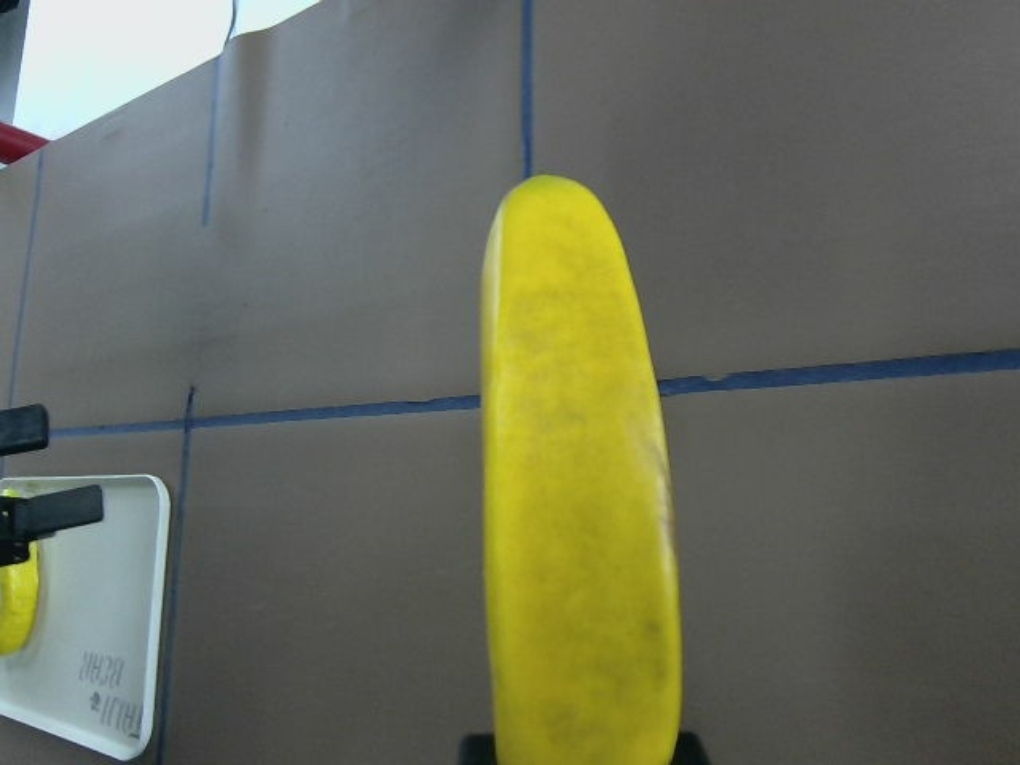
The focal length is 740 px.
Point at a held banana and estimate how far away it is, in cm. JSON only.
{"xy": [584, 509], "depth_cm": 11.6}
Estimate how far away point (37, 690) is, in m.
0.81
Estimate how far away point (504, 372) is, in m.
0.13
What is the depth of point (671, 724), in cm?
11.4
